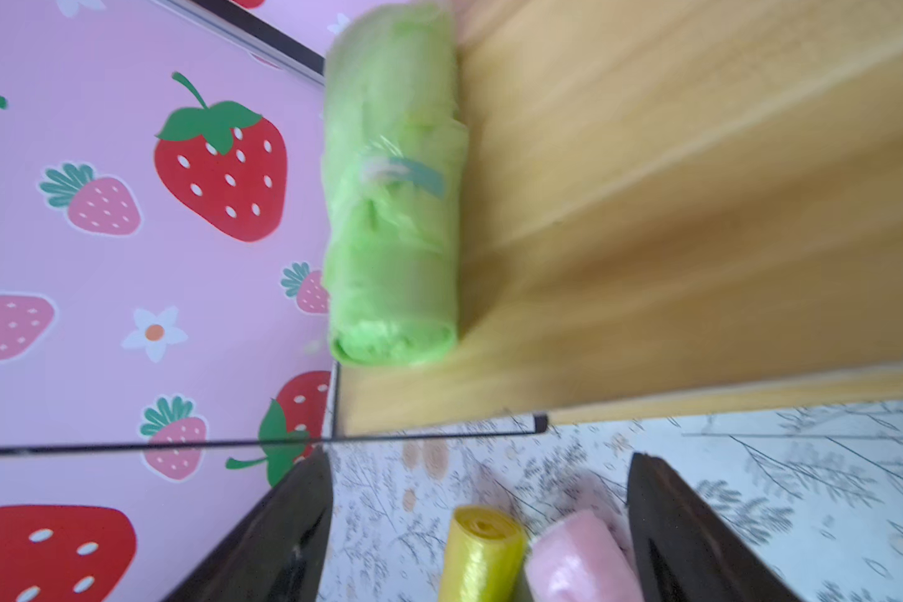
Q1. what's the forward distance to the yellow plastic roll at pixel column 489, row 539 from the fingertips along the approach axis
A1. Approximately 114 millimetres.

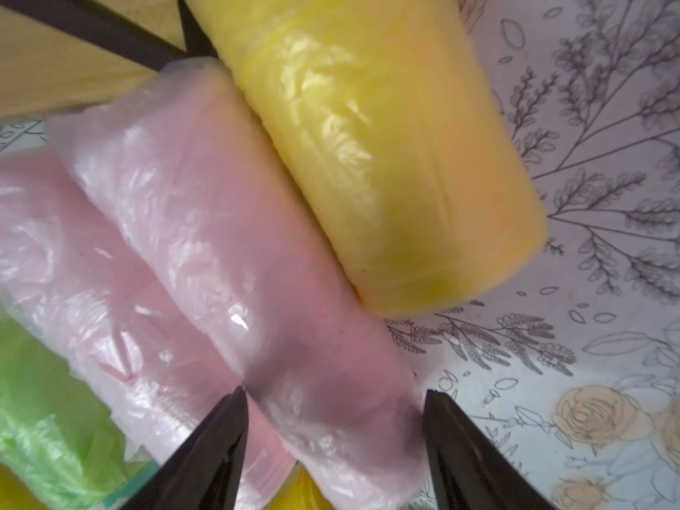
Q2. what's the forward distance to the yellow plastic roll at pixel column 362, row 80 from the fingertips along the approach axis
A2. Approximately 11 millimetres.

